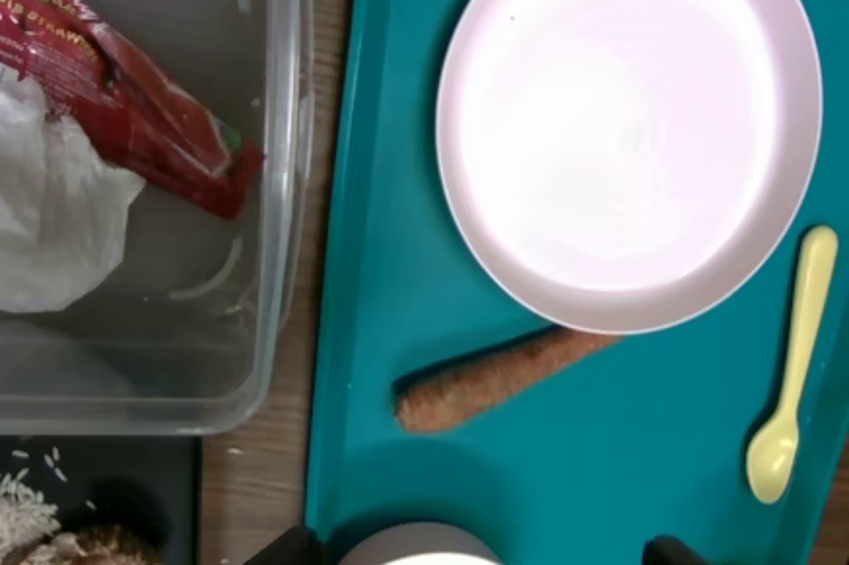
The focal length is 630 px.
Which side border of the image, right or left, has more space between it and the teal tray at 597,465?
left
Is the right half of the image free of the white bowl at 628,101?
no
